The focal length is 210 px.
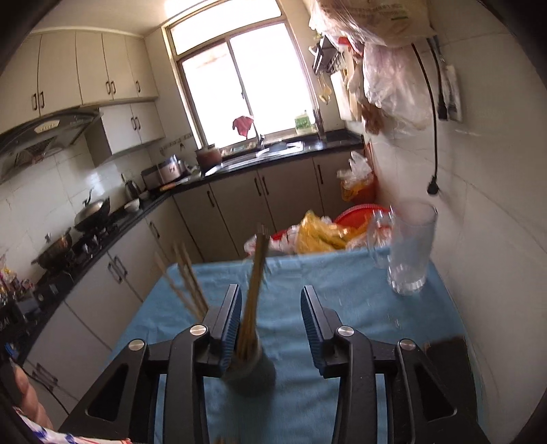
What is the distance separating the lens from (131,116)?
132.0cm

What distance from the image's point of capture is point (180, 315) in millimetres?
424

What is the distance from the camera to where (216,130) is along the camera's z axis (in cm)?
183.7

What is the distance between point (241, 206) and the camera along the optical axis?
4.917 feet

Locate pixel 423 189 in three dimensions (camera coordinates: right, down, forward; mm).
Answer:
(479, -147, 515)

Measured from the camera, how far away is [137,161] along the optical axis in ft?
5.727

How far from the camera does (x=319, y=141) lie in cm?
143.6

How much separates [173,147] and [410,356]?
2.288 metres

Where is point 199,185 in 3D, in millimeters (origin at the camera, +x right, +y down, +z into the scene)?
(-516, -375, 1452)

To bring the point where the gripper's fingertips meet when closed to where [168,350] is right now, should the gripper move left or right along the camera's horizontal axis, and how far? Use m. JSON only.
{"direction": "left", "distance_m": 0.042}

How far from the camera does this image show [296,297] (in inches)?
15.49

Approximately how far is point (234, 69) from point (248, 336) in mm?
2097

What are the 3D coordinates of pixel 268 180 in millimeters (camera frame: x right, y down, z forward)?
(-6, -372, 1359)

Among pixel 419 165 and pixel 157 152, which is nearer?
pixel 419 165

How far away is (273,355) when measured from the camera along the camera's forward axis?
299 millimetres

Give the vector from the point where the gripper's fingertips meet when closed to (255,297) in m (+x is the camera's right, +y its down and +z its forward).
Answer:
(-0.017, 0.029, 0.088)

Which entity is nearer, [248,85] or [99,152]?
[99,152]

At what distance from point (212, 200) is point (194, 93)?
1212 millimetres

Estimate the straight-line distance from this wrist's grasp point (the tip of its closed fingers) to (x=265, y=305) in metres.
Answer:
0.288

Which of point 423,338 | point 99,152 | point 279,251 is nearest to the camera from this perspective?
point 423,338

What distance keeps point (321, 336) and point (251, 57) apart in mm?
2123

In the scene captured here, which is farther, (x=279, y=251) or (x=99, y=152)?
(x=99, y=152)

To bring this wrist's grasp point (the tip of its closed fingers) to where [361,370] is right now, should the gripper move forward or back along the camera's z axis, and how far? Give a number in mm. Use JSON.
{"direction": "back", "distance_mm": 74}

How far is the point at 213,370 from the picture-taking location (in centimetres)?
6.6

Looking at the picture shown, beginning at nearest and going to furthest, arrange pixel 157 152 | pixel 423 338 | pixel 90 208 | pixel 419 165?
1. pixel 423 338
2. pixel 419 165
3. pixel 90 208
4. pixel 157 152

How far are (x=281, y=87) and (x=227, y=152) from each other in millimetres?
814

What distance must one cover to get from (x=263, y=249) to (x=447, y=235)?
1.703 feet
